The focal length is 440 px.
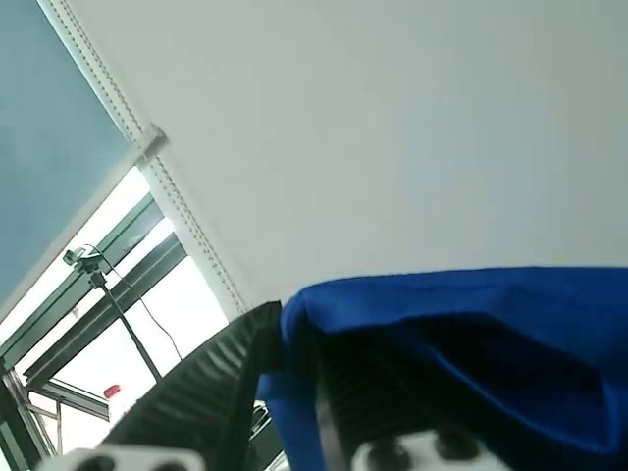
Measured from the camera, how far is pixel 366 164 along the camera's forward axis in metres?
0.679

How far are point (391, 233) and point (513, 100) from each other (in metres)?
0.244

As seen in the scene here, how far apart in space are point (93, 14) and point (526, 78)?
79.9 centimetres

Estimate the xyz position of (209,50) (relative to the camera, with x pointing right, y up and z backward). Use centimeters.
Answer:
(-17.7, 32.1, -76.6)

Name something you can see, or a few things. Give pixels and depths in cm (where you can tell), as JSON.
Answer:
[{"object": "blue blind", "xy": [49, 147], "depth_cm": 114.5}, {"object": "bright window", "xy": [127, 294]}]

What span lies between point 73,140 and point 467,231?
0.968 meters

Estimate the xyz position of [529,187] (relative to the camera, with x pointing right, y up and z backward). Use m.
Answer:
(0.284, 0.063, -0.581)

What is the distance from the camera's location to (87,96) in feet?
3.412

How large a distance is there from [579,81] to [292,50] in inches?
15.84

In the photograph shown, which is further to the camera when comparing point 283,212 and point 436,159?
point 283,212

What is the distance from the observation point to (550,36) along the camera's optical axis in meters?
0.535

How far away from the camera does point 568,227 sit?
1.863 ft

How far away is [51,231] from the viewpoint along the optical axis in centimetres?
121.7

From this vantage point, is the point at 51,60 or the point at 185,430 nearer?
the point at 185,430

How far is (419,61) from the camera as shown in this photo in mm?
614

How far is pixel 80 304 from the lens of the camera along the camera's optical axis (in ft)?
5.321

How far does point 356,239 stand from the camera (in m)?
0.711

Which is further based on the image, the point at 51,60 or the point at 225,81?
the point at 51,60
